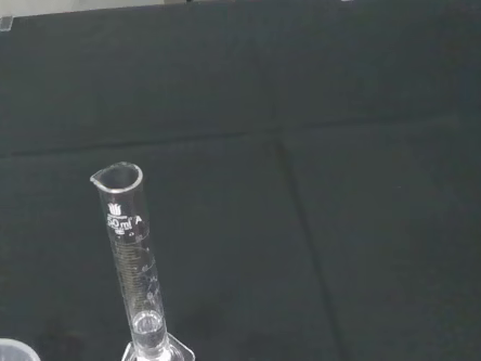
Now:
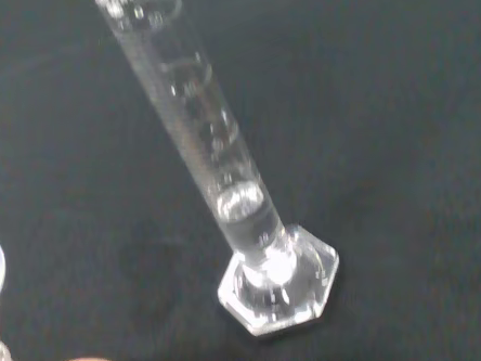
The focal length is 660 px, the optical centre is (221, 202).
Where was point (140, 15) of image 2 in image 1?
[131, 235]
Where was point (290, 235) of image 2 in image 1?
[168, 341]
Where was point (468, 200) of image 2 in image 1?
[269, 325]
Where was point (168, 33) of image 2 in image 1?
[142, 243]
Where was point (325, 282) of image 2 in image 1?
out of view
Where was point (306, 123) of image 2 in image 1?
[172, 257]
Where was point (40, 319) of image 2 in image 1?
out of view
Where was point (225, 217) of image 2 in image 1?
[136, 329]
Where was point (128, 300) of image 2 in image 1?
out of view
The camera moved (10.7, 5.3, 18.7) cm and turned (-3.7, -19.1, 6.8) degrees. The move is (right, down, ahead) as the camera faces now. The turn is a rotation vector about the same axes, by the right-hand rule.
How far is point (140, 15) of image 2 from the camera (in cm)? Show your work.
Match in image 1: (131, 235)
Lens distortion: small
Corrected for the turn = (131, 235) rotated by (3.7, 19.1, -6.8) degrees = (355, 189)
Shift in x = 355 - 140 = 215 px
Pixels from centre = 355 - 221 = 134 px
Depth = (focal length * move right - pixels from centre * move ahead) / shift = (660 * 10.7 - 134 * 18.7) / 215 = (7062 - 2505.8) / 215 = 4556.2 / 215 = 21.2 cm
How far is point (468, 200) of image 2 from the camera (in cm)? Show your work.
Match in image 1: (269, 325)
Lens distortion: small
Corrected for the turn = (269, 325) rotated by (3.7, 19.1, -6.8) degrees = (516, 269)
Shift in y = 269 - 200 = 69 px
Pixels from centre = 269 - 202 = 67 px
Depth = (focal length * move down - pixels from centre * move ahead) / shift = (660 * 5.3 - 67 * 18.7) / 69 = (3498 - 1252.9) / 69 = 2245.1 / 69 = 32.5 cm
